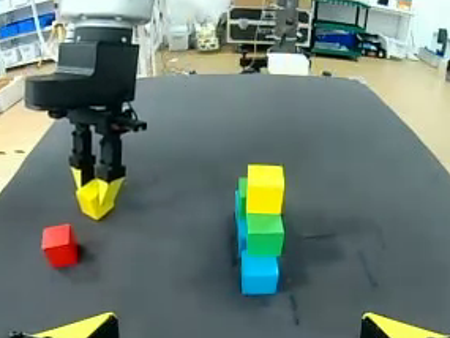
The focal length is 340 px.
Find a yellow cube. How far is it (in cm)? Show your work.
Pixel: (264, 198)
Endpoints: (266, 165), (266, 214)
Size in the image = 214 - 165 = 49 px
True size: about 4.2 cm
Depth = focal length * true size / size in the image = 340 * 4.2 / 49 = 29.1 cm
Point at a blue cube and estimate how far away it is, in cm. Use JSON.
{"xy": [261, 269], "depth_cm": 27.7}
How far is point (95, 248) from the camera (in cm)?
32.5
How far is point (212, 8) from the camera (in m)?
3.638
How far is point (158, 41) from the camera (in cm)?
343.1
